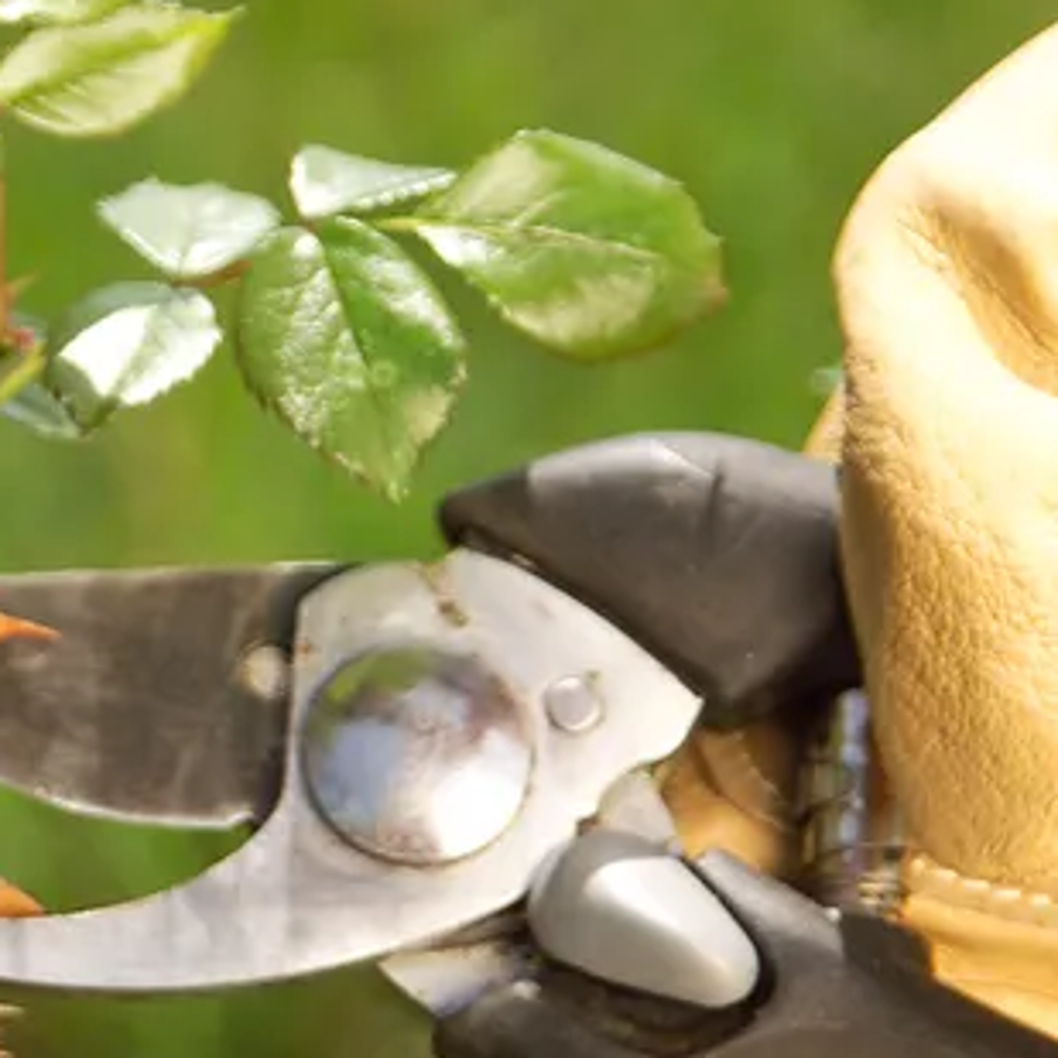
**Question:** Set the gripper width for the shear pivot bolt at (416, 754): how wide is it? Use cm. Leave out the unit.
**Answer:** 2.0

**Question:** I'm curious how wide the shear spring is. Use cm. Leave out the unit.
**Answer:** 0.8

